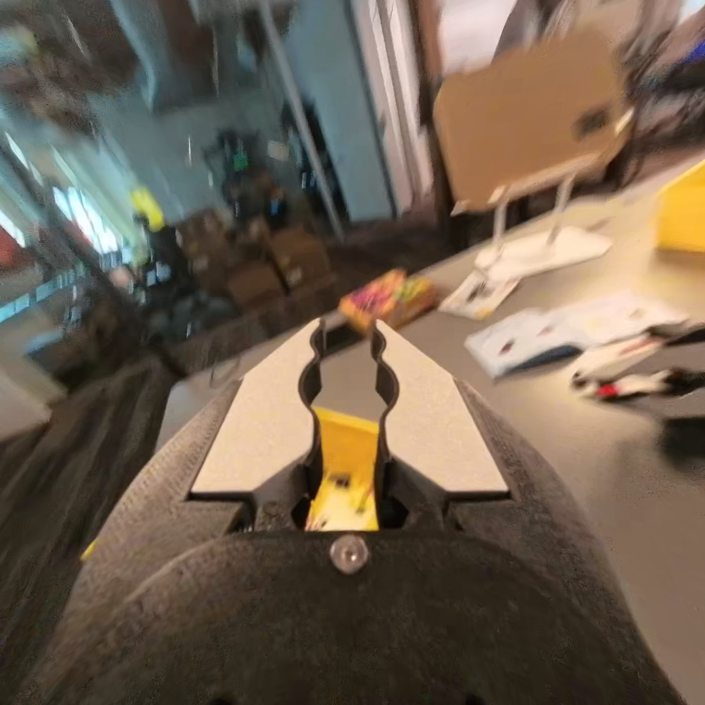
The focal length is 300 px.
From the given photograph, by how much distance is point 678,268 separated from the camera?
19.49 inches

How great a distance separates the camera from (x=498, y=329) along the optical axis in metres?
0.488

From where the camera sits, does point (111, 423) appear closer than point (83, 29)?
Yes

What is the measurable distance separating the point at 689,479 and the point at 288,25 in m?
5.128

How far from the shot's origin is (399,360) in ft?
0.346

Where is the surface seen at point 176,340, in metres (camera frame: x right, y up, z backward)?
(-1.792, 0.125, -3.010)

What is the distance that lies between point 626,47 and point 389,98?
9.518ft

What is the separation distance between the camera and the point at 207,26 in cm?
346.0

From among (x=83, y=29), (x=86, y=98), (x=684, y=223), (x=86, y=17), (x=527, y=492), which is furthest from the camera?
(x=86, y=98)

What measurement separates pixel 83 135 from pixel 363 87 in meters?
3.850

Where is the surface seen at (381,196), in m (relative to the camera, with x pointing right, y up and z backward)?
(0.418, 2.265, -4.288)

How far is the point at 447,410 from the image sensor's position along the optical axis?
0.276 feet

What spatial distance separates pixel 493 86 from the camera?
52.9cm

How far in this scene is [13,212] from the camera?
3986 millimetres

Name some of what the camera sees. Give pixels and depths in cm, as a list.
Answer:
- part-built white model [544, 252]: 66.2 cm
- worktop [580, 463]: 30.5 cm
- yellow bin [345, 454]: 34.2 cm
- bright box [385, 297]: 61.9 cm
- open instruction booklet [534, 339]: 43.4 cm

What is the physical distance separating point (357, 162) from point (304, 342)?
4913 mm

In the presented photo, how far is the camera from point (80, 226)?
4092 mm
